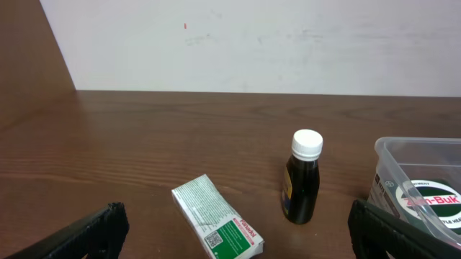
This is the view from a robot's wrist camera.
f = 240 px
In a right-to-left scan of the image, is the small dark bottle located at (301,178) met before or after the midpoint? before
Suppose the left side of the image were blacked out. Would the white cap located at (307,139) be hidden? no
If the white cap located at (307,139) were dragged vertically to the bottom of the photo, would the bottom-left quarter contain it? no
